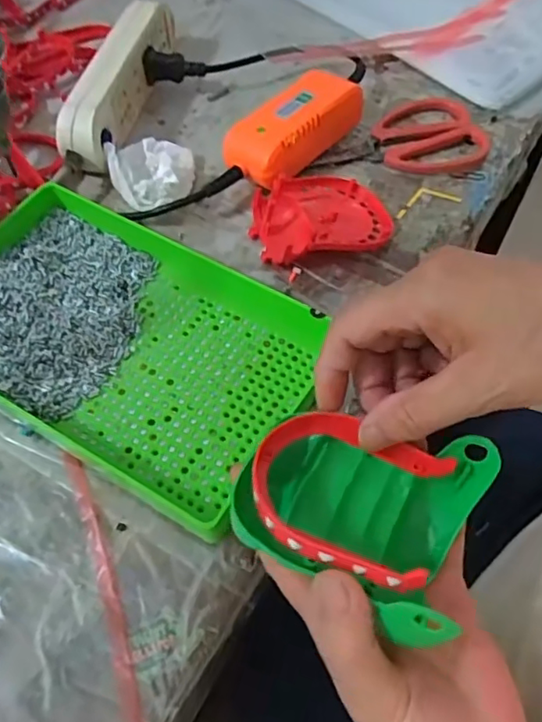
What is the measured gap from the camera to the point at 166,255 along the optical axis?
39.9 centimetres

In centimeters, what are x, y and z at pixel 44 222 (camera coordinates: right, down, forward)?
(-16.0, -9.8, 42.7)

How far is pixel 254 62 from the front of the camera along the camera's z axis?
526mm

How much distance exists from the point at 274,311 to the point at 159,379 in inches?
3.25

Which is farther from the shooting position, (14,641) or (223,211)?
(223,211)

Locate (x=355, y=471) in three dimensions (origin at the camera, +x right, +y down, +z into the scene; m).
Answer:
(0.038, 0.050, 0.270)

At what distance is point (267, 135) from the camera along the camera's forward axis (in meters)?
0.448

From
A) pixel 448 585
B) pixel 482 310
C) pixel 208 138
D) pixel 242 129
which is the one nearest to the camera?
pixel 482 310

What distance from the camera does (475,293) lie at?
22.2 cm

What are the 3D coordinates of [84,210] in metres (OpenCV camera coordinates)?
(-0.129, -0.104, 0.419)

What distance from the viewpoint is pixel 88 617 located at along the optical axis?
1.009 feet

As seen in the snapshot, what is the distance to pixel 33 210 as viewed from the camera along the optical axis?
0.425m

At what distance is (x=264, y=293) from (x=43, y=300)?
0.143 metres

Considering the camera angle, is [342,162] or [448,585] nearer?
[448,585]

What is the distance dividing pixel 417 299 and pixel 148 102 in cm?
40.1

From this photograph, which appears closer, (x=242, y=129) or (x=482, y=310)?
(x=482, y=310)

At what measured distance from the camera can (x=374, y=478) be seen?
10.57 inches

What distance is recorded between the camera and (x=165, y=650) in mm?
304

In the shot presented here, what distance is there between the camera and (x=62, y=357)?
36.8 cm

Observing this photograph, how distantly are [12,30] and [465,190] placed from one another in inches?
18.03

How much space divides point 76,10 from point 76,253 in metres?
0.357

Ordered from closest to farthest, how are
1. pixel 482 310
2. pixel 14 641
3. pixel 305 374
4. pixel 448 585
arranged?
pixel 482 310, pixel 448 585, pixel 14 641, pixel 305 374

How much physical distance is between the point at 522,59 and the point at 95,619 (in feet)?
1.894
